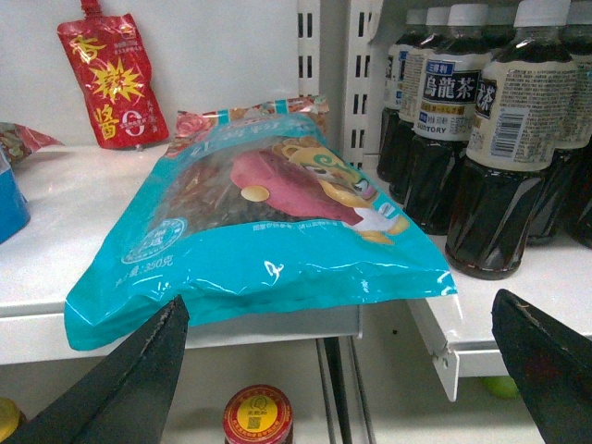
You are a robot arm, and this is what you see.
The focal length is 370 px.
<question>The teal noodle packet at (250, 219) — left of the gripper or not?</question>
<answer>yes</answer>
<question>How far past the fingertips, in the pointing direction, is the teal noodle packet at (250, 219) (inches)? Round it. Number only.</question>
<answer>5</answer>
